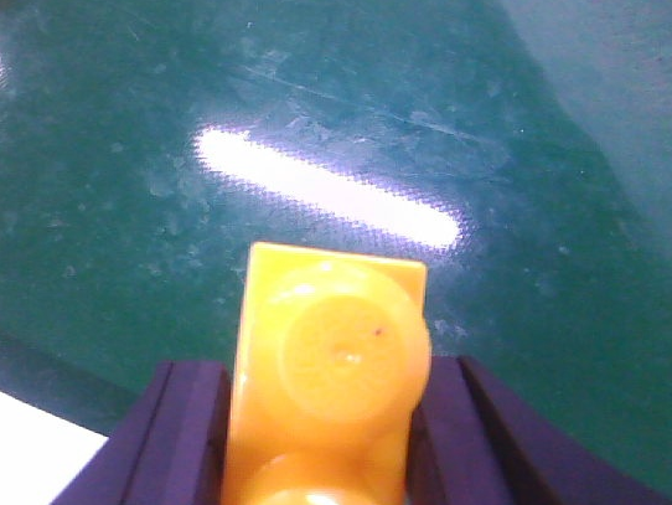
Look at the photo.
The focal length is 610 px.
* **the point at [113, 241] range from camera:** 14.3 in
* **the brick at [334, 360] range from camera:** 3.7 in
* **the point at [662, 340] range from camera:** 14.9 in
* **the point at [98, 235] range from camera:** 14.3 in
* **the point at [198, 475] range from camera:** 3.2 in
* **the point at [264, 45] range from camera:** 18.2 in
